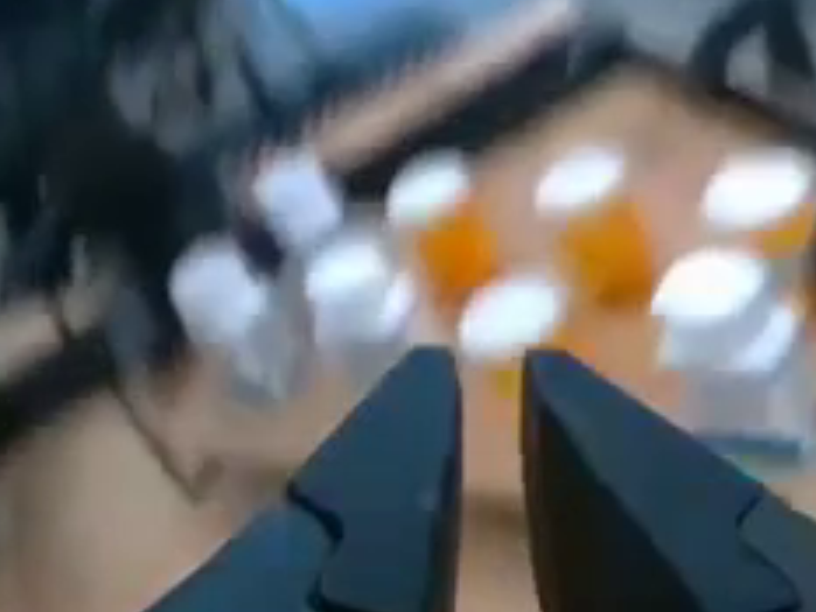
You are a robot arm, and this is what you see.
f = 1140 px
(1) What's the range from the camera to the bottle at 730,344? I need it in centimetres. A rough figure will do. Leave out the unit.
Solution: 41
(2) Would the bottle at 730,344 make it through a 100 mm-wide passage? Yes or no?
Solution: Yes.
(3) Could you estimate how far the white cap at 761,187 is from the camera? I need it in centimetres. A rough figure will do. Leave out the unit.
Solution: 48
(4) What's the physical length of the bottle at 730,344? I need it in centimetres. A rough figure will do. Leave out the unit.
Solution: 9
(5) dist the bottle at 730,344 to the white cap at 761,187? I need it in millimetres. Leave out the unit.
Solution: 96
